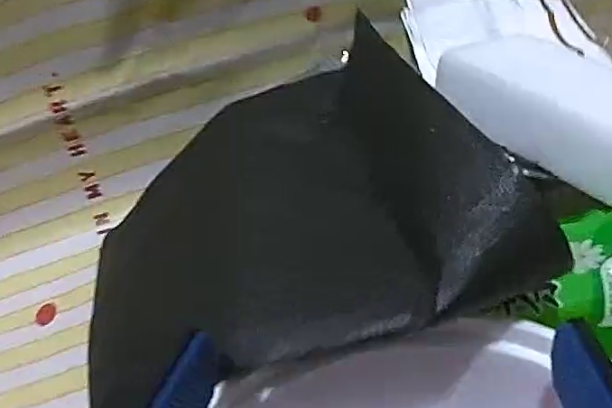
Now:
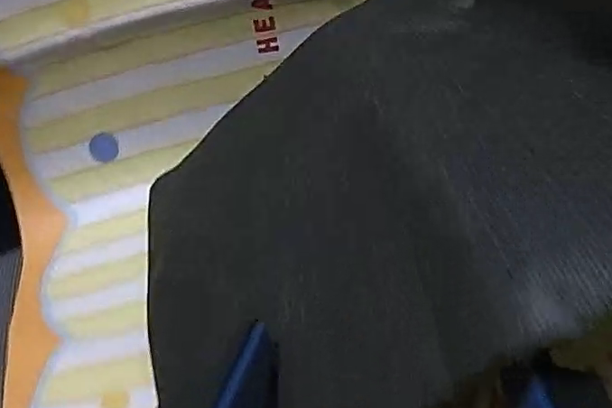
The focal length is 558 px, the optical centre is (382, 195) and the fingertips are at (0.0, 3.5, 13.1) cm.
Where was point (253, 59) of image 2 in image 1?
[69, 161]
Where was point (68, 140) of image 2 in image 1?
out of view
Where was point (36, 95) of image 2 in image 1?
out of view
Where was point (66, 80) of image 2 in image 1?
out of view
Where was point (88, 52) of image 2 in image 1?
out of view
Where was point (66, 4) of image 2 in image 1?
out of view
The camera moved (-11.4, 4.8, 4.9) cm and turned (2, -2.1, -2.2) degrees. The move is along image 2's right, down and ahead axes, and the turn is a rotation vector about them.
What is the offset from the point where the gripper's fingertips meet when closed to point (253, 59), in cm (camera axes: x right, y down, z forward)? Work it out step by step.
Same point in image 1: (69, 161)
Lens distortion: too large to triangulate
Depth by eye ≈ 25.2 cm
Right of the camera ≈ -6.1 cm
Down from the camera ≈ -6.4 cm
From the fingertips = (right, down, depth) − fingertips = (-6.1, -6.4, 25.2) − (0.0, 3.5, 13.1) = (-6.1, -9.9, 12.1) cm
Between the fingers? no
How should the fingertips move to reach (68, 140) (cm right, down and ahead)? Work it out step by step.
Same point in image 1: out of view, so can't triangulate
Depth by eye ≈ 23.6 cm
Right of the camera ≈ -15.1 cm
Down from the camera ≈ -2.7 cm
From the fingertips = (right, down, depth) − fingertips = (-15.1, -2.7, 23.6) − (0.0, 3.5, 13.1) = (-15.1, -6.2, 10.5) cm
Between the fingers? no
